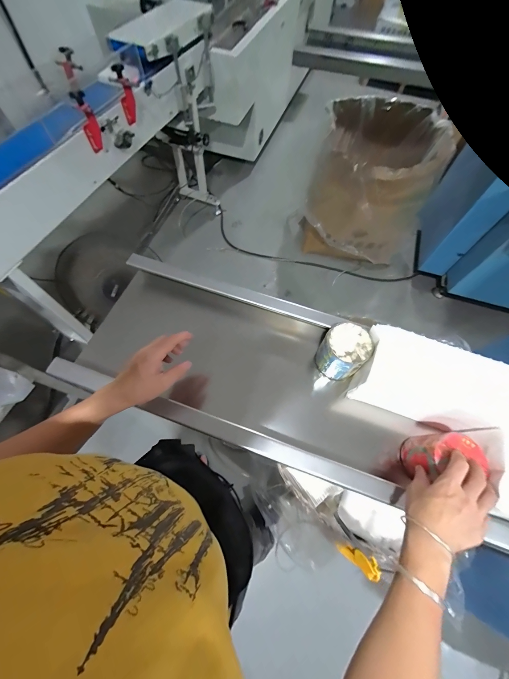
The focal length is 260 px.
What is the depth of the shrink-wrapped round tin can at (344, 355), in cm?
51.6
